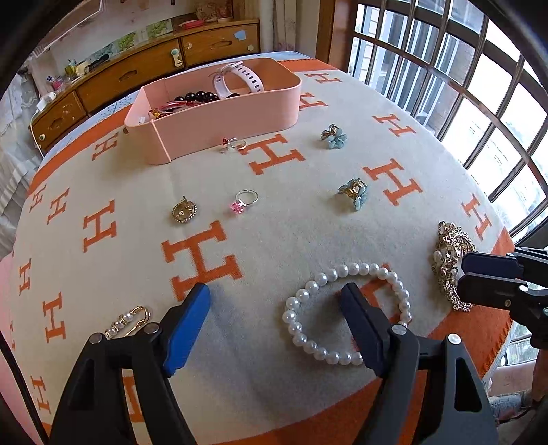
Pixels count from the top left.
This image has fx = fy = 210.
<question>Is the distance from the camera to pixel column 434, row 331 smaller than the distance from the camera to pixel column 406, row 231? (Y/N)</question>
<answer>Y</answer>
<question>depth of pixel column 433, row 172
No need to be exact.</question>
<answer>Looks like 171 mm.</answer>
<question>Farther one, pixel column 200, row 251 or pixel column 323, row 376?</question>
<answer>That's pixel column 200, row 251.</answer>
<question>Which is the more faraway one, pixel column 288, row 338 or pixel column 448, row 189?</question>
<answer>Pixel column 448, row 189 is more distant.</answer>
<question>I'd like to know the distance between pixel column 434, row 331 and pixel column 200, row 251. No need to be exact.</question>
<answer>Approximately 171 mm.</answer>
